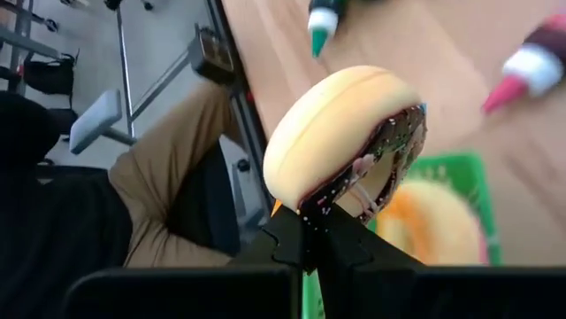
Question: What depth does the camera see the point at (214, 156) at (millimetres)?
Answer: It's 701 millimetres away.

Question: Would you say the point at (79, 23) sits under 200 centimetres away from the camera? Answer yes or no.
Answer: no

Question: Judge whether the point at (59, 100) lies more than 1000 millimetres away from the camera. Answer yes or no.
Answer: yes

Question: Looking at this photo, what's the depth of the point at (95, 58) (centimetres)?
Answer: Its depth is about 291.4 centimetres.

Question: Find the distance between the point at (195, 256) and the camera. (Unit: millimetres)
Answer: Roughly 582 millimetres from the viewpoint.

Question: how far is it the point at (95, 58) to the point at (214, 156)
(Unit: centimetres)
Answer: The distance is about 299.4 centimetres.

